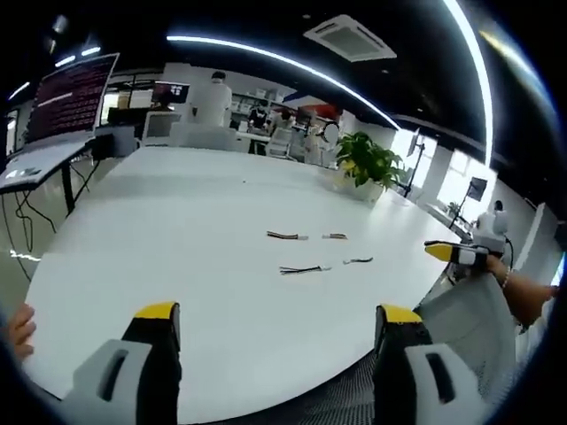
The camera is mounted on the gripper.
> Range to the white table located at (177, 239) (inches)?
11.2 inches.
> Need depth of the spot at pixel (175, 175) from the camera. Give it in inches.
21.1 inches.
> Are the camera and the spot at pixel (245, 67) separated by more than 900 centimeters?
No.
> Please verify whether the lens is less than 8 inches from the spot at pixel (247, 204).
No.
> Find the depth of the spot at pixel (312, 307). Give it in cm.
24.2 centimeters.
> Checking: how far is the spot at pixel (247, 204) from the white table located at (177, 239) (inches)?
8.9 inches.
